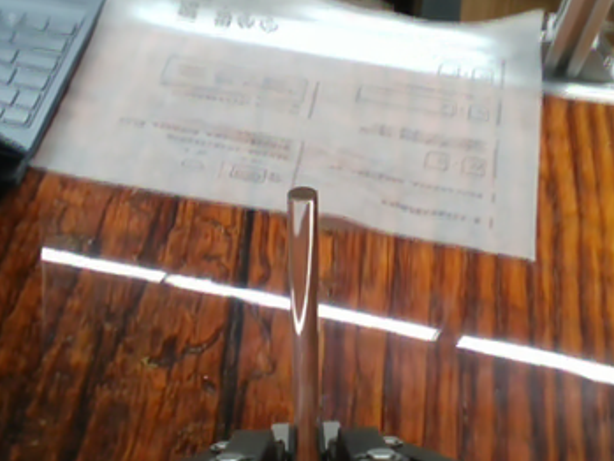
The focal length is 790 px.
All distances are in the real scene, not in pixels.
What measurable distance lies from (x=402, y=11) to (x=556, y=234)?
0.790 m

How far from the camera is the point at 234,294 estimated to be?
495 millimetres

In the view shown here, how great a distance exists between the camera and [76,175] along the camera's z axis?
0.541 m

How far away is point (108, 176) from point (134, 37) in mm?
138

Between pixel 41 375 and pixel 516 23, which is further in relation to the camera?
pixel 516 23

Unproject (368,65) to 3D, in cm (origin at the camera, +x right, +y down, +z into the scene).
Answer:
(4.8, -12.8, 61.4)

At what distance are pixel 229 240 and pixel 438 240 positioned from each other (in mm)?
138

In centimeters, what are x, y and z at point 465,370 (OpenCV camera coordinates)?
(9.4, 8.3, 47.1)

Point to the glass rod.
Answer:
(305,305)

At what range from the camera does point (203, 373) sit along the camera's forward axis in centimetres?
46.4

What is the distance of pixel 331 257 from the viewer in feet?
1.681

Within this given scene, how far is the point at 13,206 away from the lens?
0.524 meters

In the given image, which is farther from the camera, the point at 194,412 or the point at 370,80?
the point at 370,80

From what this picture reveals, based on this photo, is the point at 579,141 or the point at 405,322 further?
the point at 579,141

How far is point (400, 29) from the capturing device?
64.1cm

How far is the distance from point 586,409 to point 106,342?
0.928 ft

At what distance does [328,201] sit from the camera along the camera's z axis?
538mm

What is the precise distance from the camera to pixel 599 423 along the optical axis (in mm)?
457
